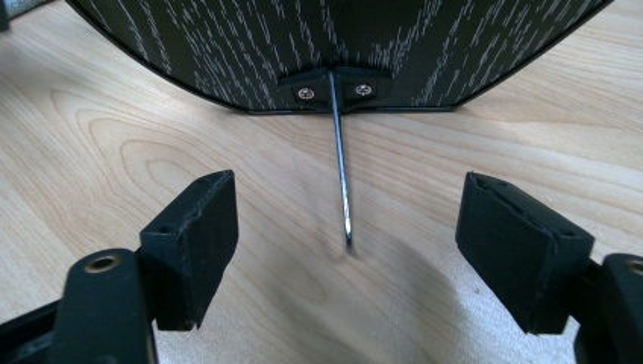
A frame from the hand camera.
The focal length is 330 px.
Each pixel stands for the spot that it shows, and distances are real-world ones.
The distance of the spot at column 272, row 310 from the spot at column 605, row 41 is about 220 millimeters.
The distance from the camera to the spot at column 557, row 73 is 167 millimeters.
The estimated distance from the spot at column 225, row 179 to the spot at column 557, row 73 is 175 millimeters.
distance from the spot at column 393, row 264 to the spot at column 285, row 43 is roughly 87 millimeters
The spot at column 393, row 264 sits 115 millimeters from the camera.
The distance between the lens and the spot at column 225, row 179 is 88 millimeters.
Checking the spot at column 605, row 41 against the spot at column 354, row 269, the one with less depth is the spot at column 354, row 269.
